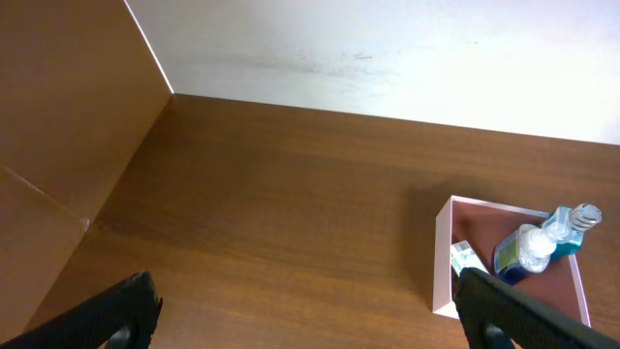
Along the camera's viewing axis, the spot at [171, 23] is 70.0 centimetres out.
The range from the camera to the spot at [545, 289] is 53.5 centimetres.
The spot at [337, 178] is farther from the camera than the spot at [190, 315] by 15.0 centimetres.
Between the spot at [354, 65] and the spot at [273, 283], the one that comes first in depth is the spot at [273, 283].
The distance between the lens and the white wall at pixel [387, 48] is 64.6 centimetres.
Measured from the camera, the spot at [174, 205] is 68.7 centimetres away.
